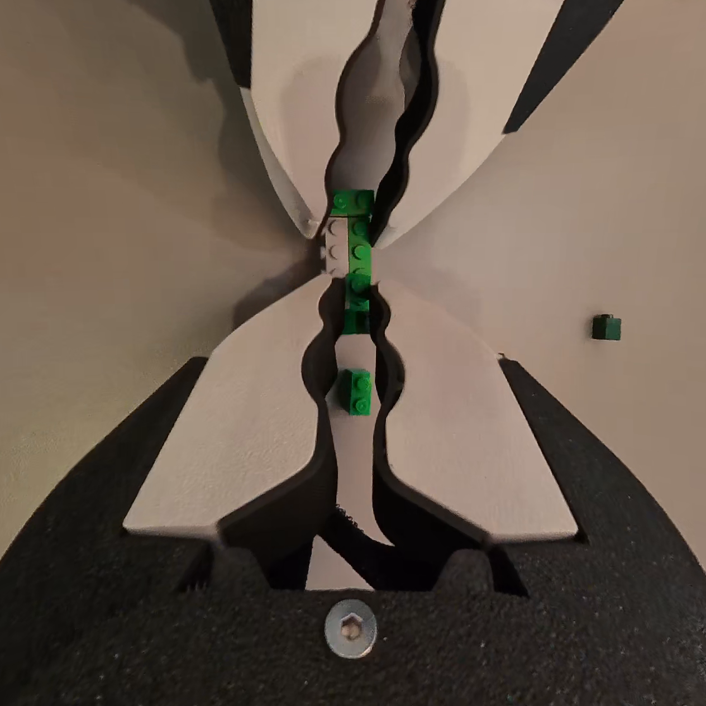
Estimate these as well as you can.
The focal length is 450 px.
how much deeper in the frame is point (x=605, y=191) than point (x=422, y=518)
No need to be exact. Answer in a sentence.
Answer:
My estimate is 13 centimetres.
depth of point (x=138, y=456)
No need to be exact. Tell me briefly.
Answer:
Estimated at 7 centimetres.
If I'm looking through this camera, how far away is point (x=237, y=205)? No need to be exact. Tell me briefly.
Answer:
16 centimetres from the camera.
Check: point (x=394, y=207) nearer than 6 centimetres to camera?
Answer:
no
depth from camera for point (x=621, y=152)
No need to be exact. Tell me briefly.
Answer:
Somewhere near 20 centimetres.
If I'm looking through this camera, how far away is point (x=592, y=238)? No need to be exact. Answer in a sentence.
Answer:
The camera is 20 centimetres from point (x=592, y=238).
Straight-line distance, point (x=394, y=207) to point (x=237, y=205)? No need to be exact. Answer in a sentence.
Answer:
That's roughly 6 centimetres.
